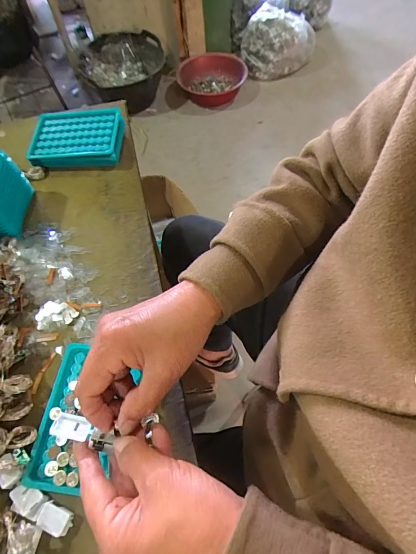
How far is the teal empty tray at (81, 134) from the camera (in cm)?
49.6
